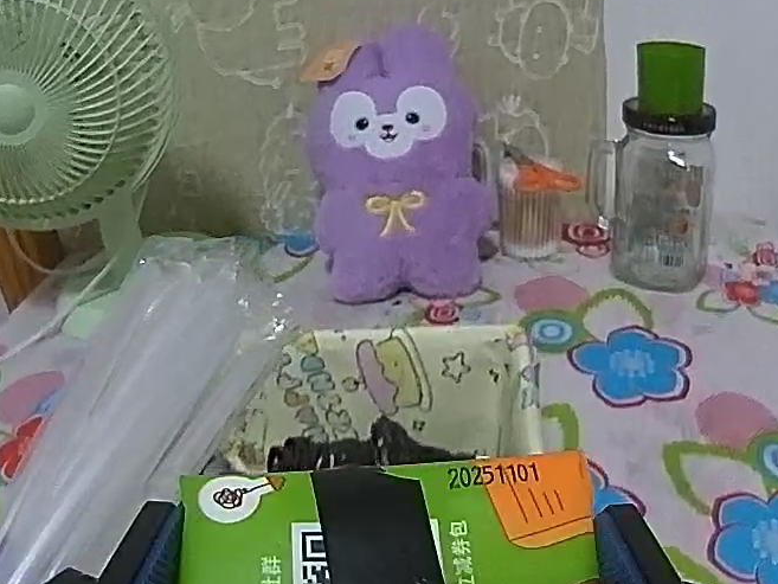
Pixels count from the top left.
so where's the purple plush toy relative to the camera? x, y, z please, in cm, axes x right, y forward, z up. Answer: (1.2, 54.4, 9.0)
